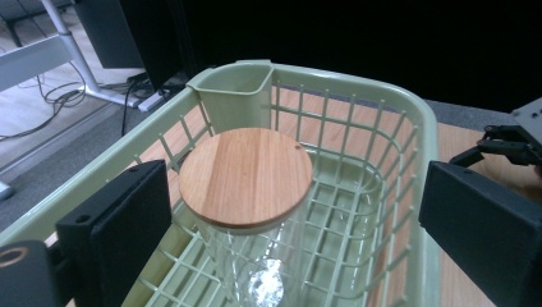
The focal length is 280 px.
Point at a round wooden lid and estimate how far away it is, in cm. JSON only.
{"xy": [247, 177], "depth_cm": 13.7}
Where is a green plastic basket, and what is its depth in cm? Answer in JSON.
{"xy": [357, 79], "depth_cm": 27.8}
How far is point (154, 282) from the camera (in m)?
0.265
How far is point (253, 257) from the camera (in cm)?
13.9
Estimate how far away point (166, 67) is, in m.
1.589
